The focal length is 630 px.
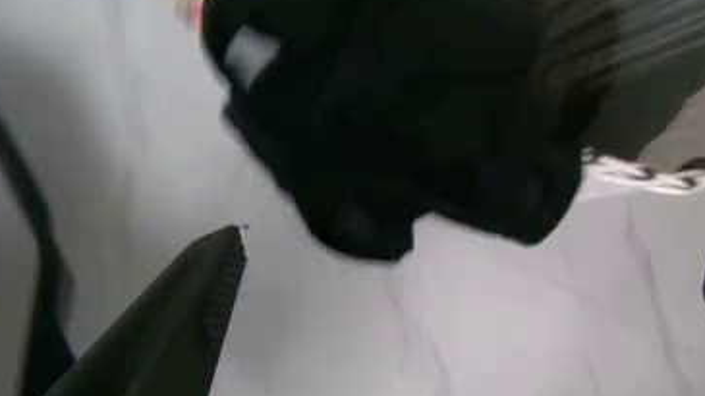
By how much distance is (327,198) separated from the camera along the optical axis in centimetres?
32.1

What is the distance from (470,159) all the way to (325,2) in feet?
0.333

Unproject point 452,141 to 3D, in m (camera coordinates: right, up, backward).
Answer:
(0.047, 0.026, -0.292)

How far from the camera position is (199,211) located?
0.705 meters

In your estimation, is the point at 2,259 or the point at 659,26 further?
the point at 659,26

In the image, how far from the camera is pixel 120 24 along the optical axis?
27.69 inches

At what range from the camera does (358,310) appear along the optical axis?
29.20 inches

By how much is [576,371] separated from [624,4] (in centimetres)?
47.5

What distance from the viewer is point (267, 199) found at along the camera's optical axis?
2.382 ft

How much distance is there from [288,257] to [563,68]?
15.73 inches

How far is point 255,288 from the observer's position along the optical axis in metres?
0.714

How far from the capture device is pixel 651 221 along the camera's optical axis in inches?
34.64

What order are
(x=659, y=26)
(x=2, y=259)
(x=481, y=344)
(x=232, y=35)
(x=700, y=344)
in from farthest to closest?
(x=700, y=344) > (x=481, y=344) > (x=659, y=26) > (x=2, y=259) > (x=232, y=35)

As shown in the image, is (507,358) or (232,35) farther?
(507,358)

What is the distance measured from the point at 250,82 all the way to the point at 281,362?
49.4cm

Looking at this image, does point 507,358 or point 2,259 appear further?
point 507,358

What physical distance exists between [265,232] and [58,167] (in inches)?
8.44

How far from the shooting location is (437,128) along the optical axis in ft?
0.938

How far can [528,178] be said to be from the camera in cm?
31.2

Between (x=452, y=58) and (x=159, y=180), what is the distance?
50.2 centimetres

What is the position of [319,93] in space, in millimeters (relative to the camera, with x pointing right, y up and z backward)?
(-13, 43, -269)

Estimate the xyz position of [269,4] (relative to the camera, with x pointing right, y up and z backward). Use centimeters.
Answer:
(-3.0, 7.1, -24.5)

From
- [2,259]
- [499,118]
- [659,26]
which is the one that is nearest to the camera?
[499,118]
